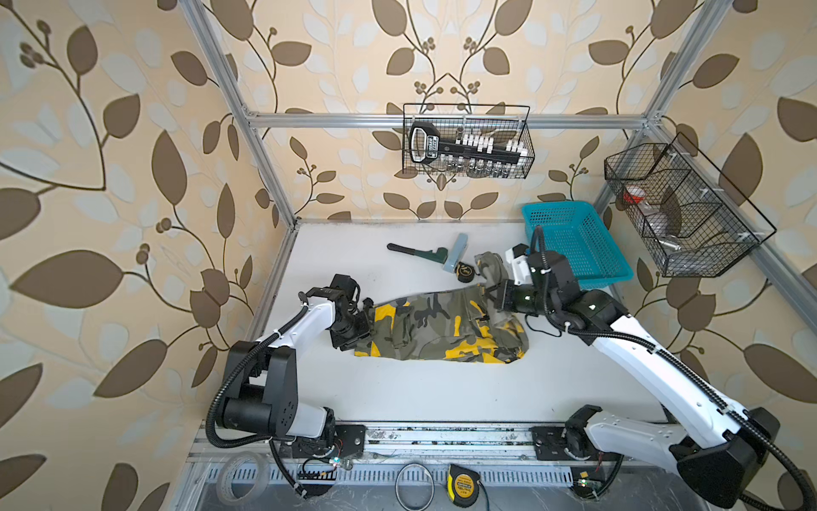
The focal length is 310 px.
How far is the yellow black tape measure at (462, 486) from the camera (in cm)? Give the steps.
Real size ≈ 7.4 cm
Edge pixels: (444, 484), (479, 489)
Apparent size = √((479 − 444)² + (489 − 484)²) = 35 px
Distance from the camera = focal length × real size / apparent size = 310 × 7.4 / 35 = 65.5 cm
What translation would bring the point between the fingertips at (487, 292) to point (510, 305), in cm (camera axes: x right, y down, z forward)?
2.9, 1.5, -9.8
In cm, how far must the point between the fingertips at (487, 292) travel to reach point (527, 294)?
13.8
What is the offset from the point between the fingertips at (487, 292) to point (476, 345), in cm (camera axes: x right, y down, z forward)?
-0.3, 16.3, 12.8
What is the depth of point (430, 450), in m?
0.750
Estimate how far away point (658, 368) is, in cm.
44.4
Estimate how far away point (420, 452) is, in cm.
74.5
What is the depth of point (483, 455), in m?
0.748
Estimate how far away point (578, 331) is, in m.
0.502
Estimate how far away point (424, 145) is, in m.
0.868
